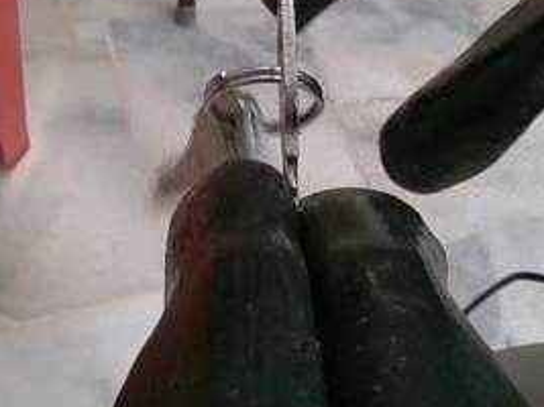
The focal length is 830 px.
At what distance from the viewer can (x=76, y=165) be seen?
0.901 m

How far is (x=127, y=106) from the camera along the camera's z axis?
94.6 centimetres

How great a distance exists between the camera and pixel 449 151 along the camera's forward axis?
0.414ft

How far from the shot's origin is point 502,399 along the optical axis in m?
0.064

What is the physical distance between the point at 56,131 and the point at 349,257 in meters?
0.873

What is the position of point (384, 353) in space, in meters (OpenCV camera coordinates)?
(0.008, 0.011, 0.064)

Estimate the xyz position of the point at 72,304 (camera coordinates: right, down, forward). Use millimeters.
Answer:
(-203, 101, 845)

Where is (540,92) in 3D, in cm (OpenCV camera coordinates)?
(3.9, -1.6, 12.3)

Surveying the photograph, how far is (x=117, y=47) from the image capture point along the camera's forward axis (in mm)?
971

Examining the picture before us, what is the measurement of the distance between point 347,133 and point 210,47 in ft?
0.643

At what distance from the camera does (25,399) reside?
0.797m

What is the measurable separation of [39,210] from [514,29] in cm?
79.6

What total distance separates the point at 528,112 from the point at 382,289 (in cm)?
6.5

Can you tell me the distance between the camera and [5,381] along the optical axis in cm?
79.8

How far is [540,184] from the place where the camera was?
1.155 meters

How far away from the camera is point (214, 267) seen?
7.3 centimetres

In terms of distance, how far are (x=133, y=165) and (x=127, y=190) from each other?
0.100 ft
